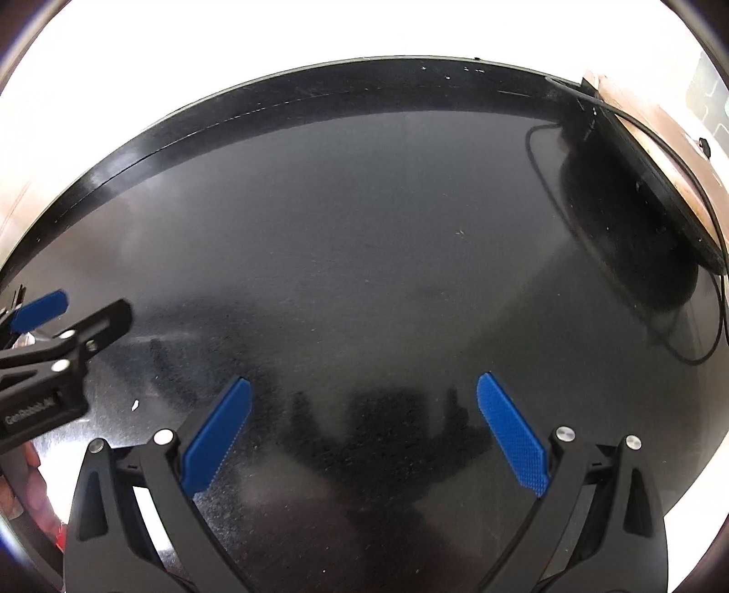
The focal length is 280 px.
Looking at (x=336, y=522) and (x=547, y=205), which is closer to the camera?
(x=336, y=522)

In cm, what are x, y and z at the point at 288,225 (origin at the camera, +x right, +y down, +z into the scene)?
(-4.8, -5.0, 17.1)

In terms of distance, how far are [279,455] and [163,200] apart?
0.785ft

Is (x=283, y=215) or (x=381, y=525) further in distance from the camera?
(x=283, y=215)

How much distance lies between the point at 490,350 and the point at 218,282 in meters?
0.163

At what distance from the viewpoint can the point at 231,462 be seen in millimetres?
121

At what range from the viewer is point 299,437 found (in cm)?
12.5

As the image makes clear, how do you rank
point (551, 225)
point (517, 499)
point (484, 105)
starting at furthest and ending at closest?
1. point (484, 105)
2. point (551, 225)
3. point (517, 499)

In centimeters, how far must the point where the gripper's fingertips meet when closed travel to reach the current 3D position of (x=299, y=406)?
3.6

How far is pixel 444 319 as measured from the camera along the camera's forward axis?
14.2 cm

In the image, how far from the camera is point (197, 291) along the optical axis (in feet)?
0.521

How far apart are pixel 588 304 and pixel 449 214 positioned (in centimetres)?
11.0

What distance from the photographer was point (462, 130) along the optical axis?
20.3 cm

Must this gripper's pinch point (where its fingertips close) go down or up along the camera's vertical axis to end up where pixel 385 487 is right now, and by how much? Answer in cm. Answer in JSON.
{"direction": "down", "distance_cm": 5.2}

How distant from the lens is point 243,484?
11.7 cm

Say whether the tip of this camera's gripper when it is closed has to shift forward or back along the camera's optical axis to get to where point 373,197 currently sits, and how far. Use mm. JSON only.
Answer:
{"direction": "forward", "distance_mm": 45}

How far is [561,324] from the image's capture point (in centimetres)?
13.5

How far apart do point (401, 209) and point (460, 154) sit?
0.079 metres

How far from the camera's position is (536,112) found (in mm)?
228

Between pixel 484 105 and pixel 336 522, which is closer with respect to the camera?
pixel 336 522

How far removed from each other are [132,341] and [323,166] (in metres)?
0.194

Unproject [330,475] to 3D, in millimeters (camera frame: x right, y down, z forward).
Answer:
(-16, 84, 118)

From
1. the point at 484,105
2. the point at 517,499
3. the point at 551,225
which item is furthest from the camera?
the point at 484,105

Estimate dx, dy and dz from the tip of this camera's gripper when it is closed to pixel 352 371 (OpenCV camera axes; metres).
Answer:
(-0.007, -0.003, 0.006)

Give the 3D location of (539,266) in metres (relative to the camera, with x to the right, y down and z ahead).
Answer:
(0.109, -0.023, 0.149)

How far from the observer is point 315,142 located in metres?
0.204

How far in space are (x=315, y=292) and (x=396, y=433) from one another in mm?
85
